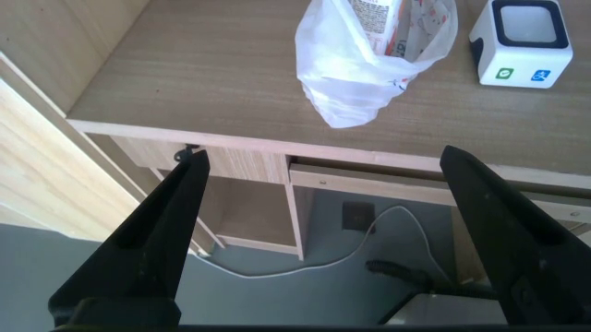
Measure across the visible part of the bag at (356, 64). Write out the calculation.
Actual span ≈ 16.2 cm
Endpoints: (296, 64), (432, 64)
Apparent span = 432 − 296 = 136 px
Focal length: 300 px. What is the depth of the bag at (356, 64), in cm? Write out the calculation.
Distance from the camera = focal length × actual span / apparent span = 300 × 16.2 / 136 = 35.7 cm
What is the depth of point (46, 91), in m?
0.413
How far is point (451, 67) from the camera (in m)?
0.460
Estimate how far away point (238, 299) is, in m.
0.980
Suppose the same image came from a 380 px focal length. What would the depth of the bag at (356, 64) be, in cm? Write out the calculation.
Distance from the camera = focal length × actual span / apparent span = 380 × 16.2 / 136 = 45.3 cm
